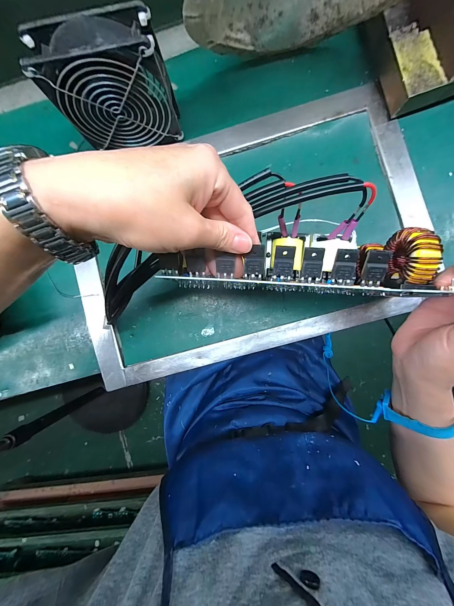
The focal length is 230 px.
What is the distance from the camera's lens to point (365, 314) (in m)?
0.296

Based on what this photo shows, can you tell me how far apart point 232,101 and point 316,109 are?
0.113m

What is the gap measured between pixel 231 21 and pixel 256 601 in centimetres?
50.9

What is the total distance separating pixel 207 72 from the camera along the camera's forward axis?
32.2 centimetres

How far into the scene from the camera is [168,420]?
0.398 meters

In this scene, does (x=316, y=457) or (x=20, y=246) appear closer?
(x=20, y=246)

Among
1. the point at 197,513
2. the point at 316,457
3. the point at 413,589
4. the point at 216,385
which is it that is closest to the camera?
the point at 413,589

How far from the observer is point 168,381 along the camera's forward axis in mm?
420

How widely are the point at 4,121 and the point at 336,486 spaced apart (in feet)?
2.006

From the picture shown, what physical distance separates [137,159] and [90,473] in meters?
1.424

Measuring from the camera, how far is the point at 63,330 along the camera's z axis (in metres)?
0.321

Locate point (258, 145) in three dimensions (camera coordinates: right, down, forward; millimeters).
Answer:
(42, -210, 314)

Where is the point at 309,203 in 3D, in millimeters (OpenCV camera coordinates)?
(107, -129, 303)

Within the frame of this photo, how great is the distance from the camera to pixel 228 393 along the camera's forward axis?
0.385m

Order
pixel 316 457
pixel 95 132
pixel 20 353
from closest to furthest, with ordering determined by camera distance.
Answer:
pixel 316 457 < pixel 95 132 < pixel 20 353

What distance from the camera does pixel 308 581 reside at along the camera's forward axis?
13.7 centimetres

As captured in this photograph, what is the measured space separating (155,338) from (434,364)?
29.7cm

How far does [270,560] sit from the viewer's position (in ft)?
0.512

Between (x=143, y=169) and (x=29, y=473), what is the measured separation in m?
1.591

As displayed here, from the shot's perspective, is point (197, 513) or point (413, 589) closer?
point (413, 589)

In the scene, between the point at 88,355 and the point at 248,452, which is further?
the point at 88,355

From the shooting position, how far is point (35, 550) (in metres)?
0.742

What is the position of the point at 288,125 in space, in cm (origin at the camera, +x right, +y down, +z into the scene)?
(8.1, -23.3, 30.7)
